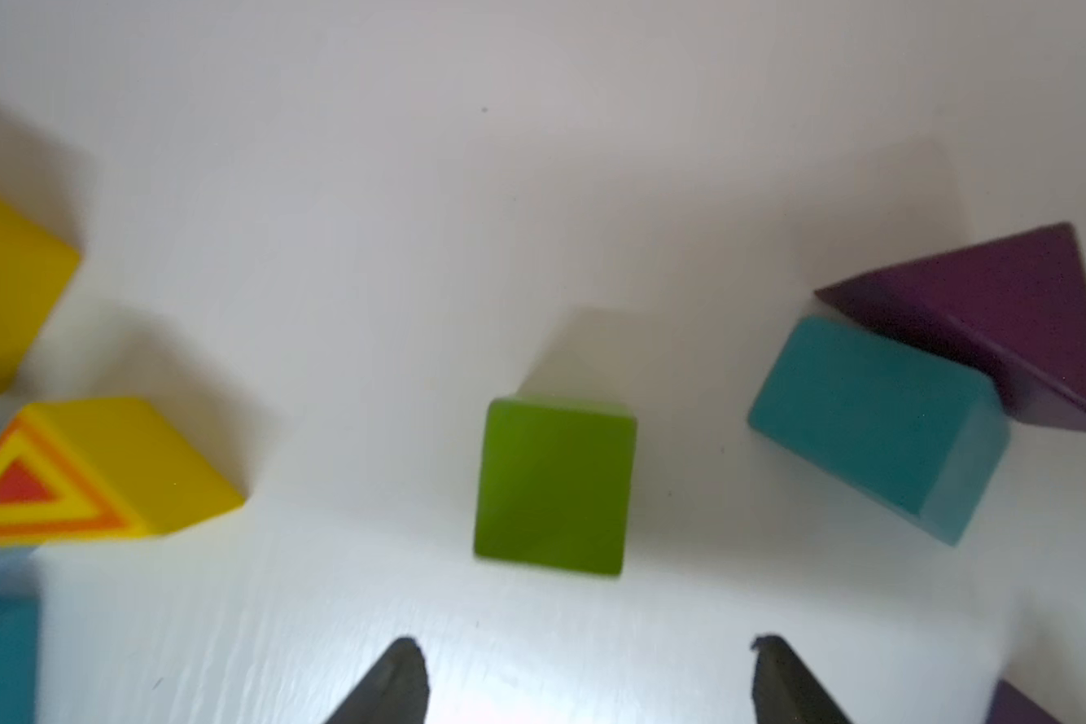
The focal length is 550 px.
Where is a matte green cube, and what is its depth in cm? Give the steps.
Location: (553, 489)
Endpoints: (479, 477), (630, 493)
Size in the image = √((630 - 479)² + (493 - 477)²) = 152 px
Real size ≈ 3.0 cm
Depth = focal length · real size / size in the image = 550 · 3.0 / 152 = 10.9 cm
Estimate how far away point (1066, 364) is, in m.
0.11
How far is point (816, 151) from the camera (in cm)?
13.7
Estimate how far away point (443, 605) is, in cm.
13.4
